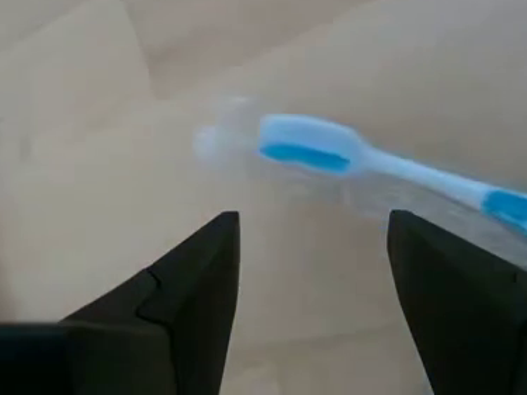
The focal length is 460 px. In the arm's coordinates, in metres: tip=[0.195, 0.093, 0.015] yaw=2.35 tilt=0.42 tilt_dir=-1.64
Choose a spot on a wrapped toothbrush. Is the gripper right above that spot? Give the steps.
Wrapped toothbrush: at (420, 183)
Going straight down, the gripper lands at: (331, 205)
Offset right in the image ≈ 0.026 m
Offset up in the image ≈ 0.007 m
Image right, in the arm's axes = (cos(yaw), sin(yaw)) = (cos(2.35), sin(2.35)) = (-0.703, 0.711)
Image up, in the arm's axes = (-sin(yaw), cos(yaw)) = (-0.711, -0.703)
Move = offset right · image right + offset up · image up = 0.026 · (-0.703, 0.711) + 0.007 · (-0.711, -0.703) = (-0.023, 0.014) m
Target = tip + move = (0.195, 0.093) + (-0.023, 0.014) = (0.172, 0.107) m
Distance to move = √((-0.023)² + 0.014²) = 0.027 m
Lined up (within 0.02 m)? 0.027 ≥ 0.02, so no
